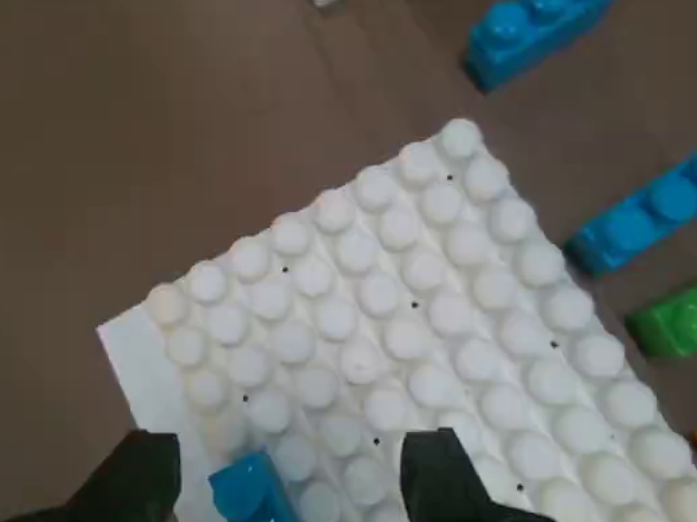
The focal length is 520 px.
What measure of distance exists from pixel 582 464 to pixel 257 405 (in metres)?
0.195

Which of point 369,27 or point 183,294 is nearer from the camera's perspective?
point 183,294

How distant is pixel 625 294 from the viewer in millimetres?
347

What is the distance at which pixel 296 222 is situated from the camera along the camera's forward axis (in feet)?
1.105

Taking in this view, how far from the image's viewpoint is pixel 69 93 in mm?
411

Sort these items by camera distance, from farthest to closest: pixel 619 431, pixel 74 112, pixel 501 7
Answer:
pixel 74 112 → pixel 501 7 → pixel 619 431

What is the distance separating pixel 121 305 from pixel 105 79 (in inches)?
7.30

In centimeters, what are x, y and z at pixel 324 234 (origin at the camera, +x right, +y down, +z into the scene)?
(-1.6, -1.7, 34.1)

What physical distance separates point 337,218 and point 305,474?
6.29 inches

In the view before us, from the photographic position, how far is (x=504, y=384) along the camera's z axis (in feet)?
1.016

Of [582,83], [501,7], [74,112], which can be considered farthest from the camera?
[74,112]

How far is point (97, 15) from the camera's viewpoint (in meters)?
0.424

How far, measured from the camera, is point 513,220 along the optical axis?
1.067 feet

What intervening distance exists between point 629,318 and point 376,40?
0.876ft

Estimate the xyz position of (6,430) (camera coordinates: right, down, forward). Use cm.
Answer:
(-24.6, 12.1, 35.7)

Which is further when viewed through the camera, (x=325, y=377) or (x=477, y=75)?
(x=477, y=75)

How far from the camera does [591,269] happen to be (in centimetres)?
34.2

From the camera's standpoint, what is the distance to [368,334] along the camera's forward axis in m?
0.330

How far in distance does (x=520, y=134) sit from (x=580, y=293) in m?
0.126

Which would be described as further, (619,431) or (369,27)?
(369,27)

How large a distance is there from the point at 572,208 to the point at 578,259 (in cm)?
3.6

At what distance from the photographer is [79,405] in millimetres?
355

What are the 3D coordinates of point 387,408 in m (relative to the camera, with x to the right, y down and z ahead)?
(0.023, 0.089, 0.310)
